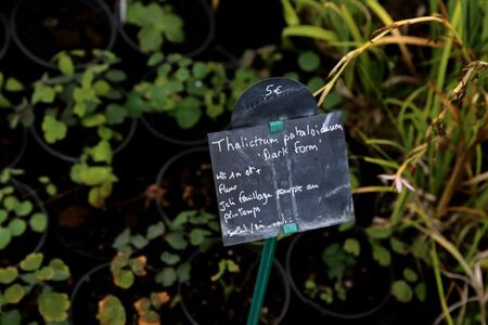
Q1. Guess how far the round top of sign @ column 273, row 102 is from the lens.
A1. Somewhere near 69.0 cm.

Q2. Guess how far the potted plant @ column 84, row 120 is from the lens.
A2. Somewhere near 91.6 cm.

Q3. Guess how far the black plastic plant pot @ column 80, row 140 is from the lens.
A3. Somewhere near 93.7 cm.

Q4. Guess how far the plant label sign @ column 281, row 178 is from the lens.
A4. Somewhere near 69.3 cm.

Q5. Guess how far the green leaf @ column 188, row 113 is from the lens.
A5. Somewhere near 93.1 cm.

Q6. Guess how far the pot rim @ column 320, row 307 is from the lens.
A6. Somewhere near 86.0 cm.

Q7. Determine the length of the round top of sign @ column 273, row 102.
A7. It's 5.9 cm long.

